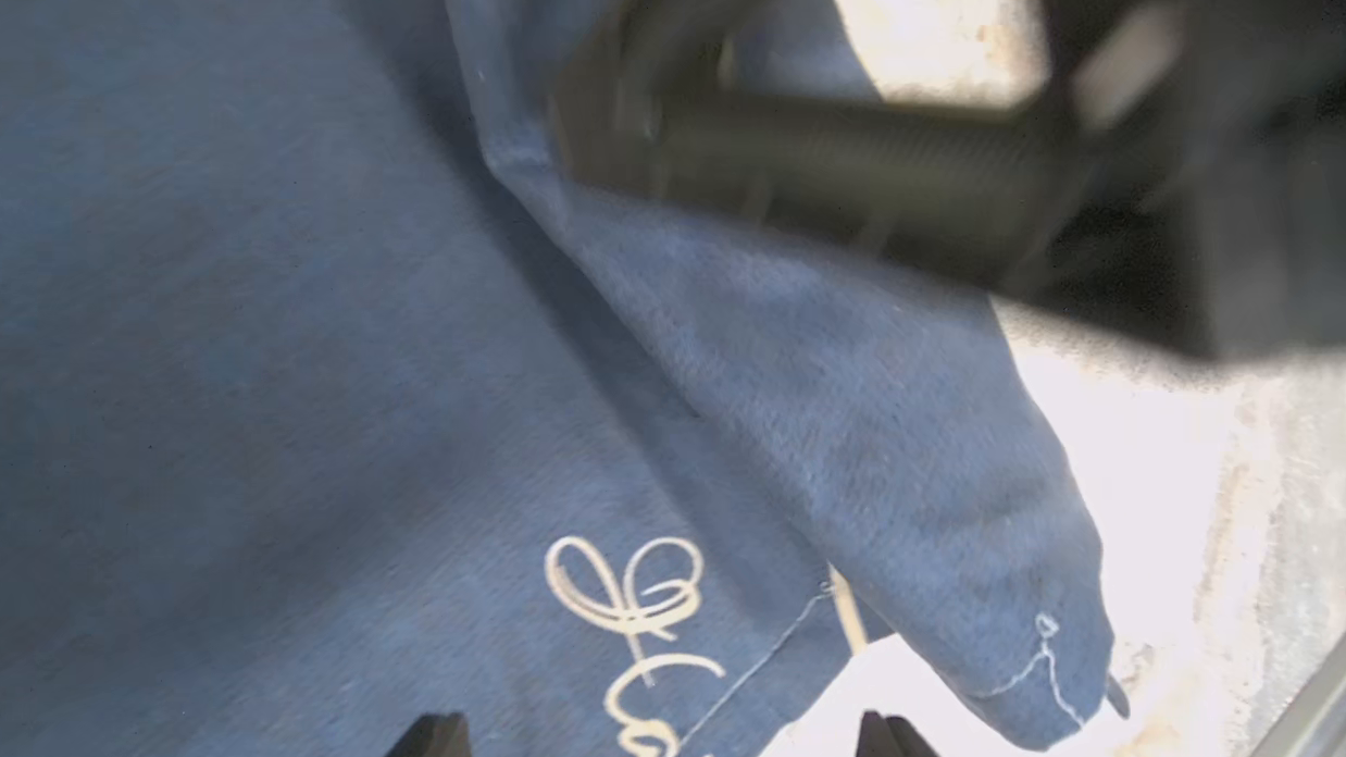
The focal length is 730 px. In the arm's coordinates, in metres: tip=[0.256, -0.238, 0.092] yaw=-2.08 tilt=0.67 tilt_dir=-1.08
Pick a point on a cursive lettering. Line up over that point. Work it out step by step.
Cursive lettering: at (635, 658)
Spot straight below the gripper: (541, 575)
Gap right in the image ≈ 0.023 m
Gap up in the image ≈ -0.020 m
Image right, in the arm's axes = (cos(yaw), sin(yaw)) = (cos(-2.08), sin(-2.08)) = (-0.487, -0.873)
Image up, in the arm's axes = (-sin(yaw), cos(yaw)) = (0.873, -0.487)
Move = gap right · image right + gap up · image up = 0.023 · (-0.487, -0.873) + (-0.020) · (0.873, -0.487) = (-0.029, -0.010) m
Goal = tip + move = (0.256, -0.238) + (-0.029, -0.010) = (0.227, -0.248) m
Length of the move = √((-0.029)² + (-0.010)²) = 0.031 m
Lined up before moving (within 0.02 m)? 0.031 ≥ 0.02, so no
